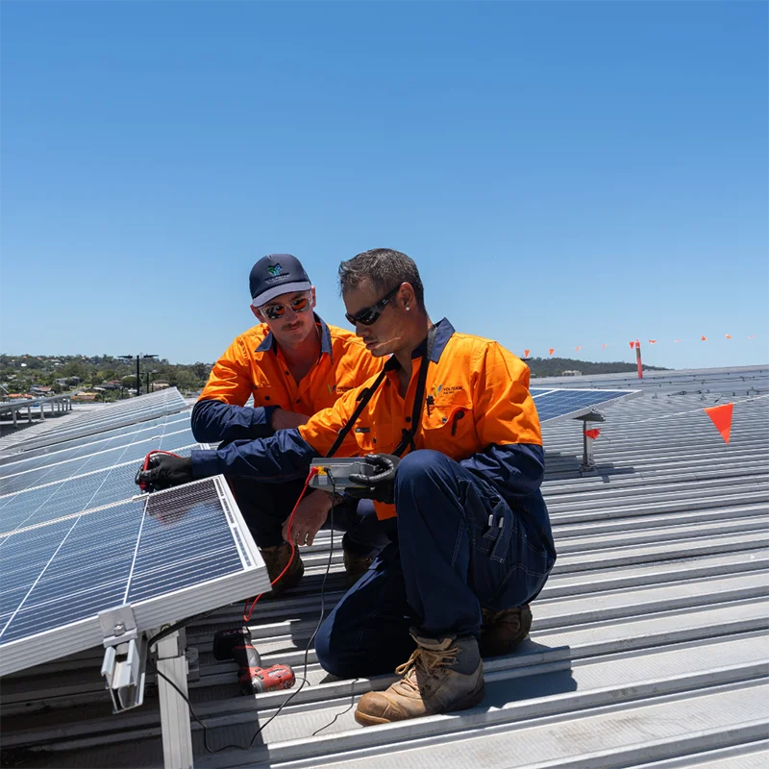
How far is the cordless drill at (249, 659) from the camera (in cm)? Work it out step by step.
Opposite edges: (218, 631), (282, 690)
True span ≈ 37.7 cm
Span in pixels = √((282 - 218)² + (690 - 631)²) = 87 px
Focal length ≈ 750 px
Distance = focal length × true span / span in pixels = 750 × 37.7 / 87 = 325.0 cm
